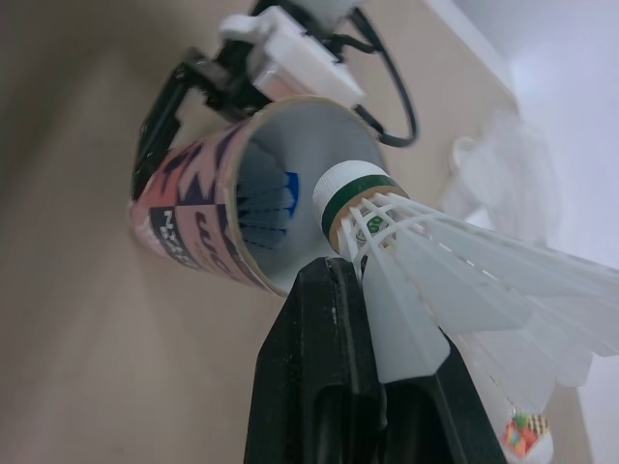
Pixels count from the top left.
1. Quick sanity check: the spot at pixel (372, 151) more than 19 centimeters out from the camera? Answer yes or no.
No
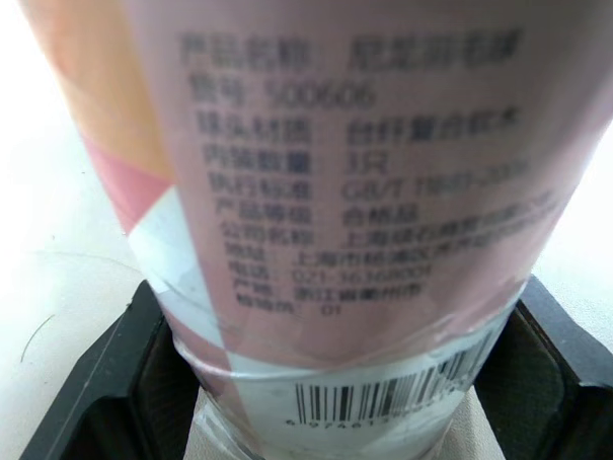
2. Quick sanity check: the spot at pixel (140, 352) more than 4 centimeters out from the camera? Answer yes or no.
Yes
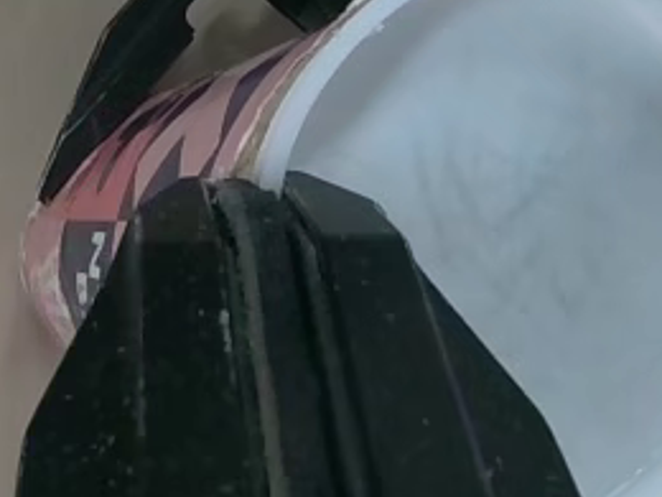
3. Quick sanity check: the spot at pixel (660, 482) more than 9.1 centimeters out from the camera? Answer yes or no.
Yes
